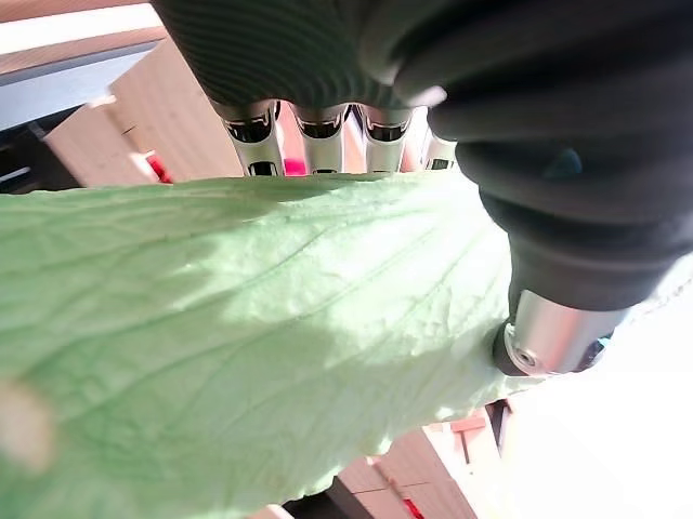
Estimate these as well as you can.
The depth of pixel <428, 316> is 110 mm.
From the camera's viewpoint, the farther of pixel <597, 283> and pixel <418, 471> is pixel <418, 471>.
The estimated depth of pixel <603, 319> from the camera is 78 mm.
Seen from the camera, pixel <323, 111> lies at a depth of 113 mm.
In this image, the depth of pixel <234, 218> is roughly 98 mm.
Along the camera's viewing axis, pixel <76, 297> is 80 mm out.
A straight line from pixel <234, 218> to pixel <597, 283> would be 90 mm long.
